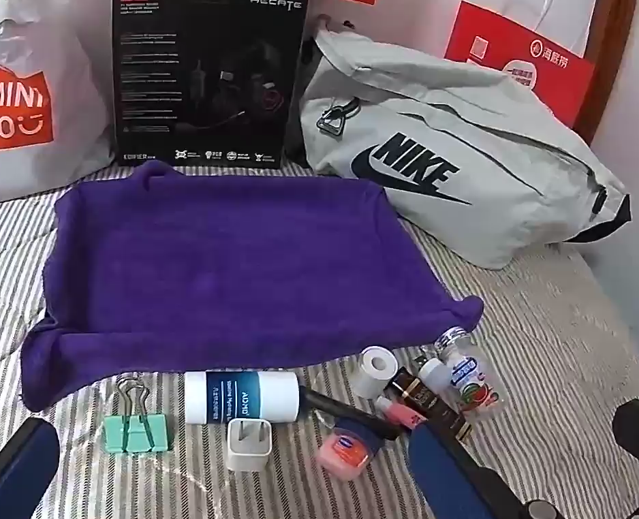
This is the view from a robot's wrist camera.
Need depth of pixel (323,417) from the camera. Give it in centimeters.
28.9 centimeters or so.

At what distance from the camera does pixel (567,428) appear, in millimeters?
About 330 millimeters.

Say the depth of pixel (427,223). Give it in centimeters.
48.1 centimeters from the camera.

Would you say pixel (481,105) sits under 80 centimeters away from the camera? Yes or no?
yes

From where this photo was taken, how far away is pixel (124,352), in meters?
Around 0.259 meters.

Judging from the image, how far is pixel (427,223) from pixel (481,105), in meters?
That's roughly 0.156 meters.

